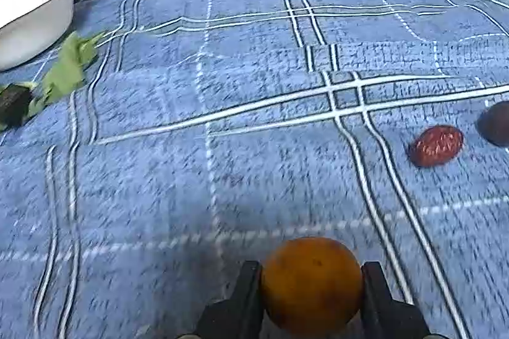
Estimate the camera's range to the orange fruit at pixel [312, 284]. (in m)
Depth: 0.104 m.
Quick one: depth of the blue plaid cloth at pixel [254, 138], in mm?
That's 188 mm.
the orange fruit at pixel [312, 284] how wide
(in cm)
2.9 cm wide.
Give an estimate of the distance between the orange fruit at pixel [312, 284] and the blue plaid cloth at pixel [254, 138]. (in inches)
~4.0 in
